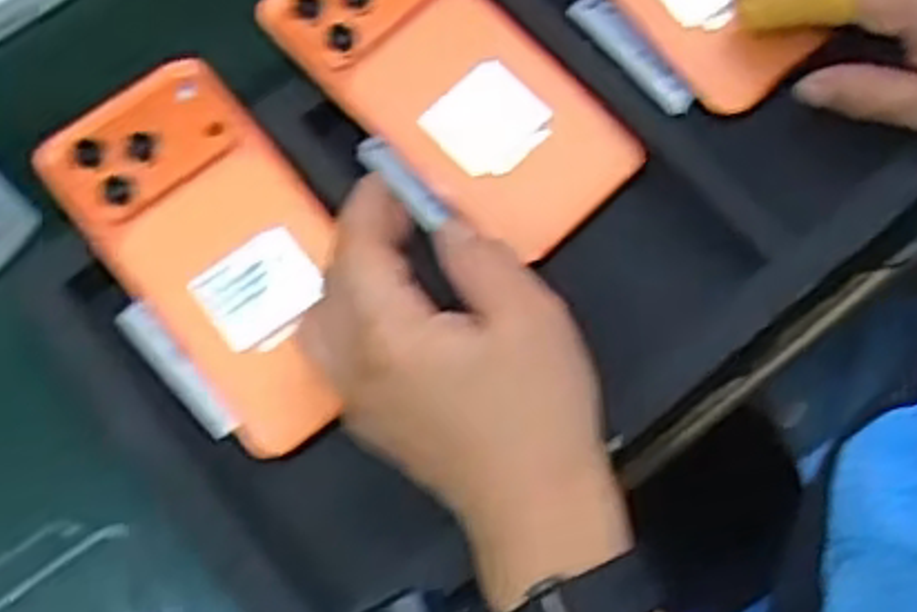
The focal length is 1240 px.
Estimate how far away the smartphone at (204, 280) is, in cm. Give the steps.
Opposite edges: (97, 107), (337, 419)
Real size across the line of sight ~ 16.1 cm
Apparent size = sqrt((337 - 97)**2 + (419 - 107)**2) = 394 px
Distance from the camera = focal length * real size / apparent size = 1240 * 16.1 / 394 = 50.7 cm
